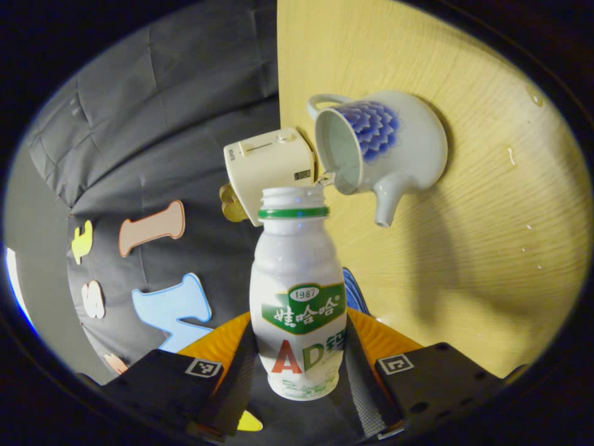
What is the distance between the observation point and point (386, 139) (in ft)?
0.283

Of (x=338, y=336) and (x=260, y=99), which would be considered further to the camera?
(x=260, y=99)

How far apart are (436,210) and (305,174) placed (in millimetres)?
273

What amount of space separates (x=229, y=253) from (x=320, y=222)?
474 mm

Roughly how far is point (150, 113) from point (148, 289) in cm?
82.4

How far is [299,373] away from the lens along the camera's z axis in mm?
86

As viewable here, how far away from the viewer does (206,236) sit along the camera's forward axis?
1.775 feet

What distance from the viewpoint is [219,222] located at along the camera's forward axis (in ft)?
1.843

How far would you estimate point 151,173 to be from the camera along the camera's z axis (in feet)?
1.961

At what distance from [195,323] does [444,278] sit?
0.574 meters

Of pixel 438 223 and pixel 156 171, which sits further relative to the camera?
pixel 156 171

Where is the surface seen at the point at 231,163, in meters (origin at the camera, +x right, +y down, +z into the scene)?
(-0.120, -0.124, 0.336)

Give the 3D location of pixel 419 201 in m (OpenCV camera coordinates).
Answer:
(0.108, -0.022, 0.150)

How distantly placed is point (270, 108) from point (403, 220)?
66.9cm

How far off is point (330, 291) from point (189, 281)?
0.532 meters

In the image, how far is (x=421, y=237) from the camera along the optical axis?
0.529ft

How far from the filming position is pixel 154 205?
0.599 m

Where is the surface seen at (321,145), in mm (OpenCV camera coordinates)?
(18, -65, 135)

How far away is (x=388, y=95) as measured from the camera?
90 mm

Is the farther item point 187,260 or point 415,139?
point 187,260

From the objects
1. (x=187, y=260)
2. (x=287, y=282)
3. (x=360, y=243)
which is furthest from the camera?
(x=187, y=260)

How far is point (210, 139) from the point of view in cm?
58.8

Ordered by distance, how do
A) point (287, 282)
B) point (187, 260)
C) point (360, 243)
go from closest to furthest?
1. point (287, 282)
2. point (360, 243)
3. point (187, 260)
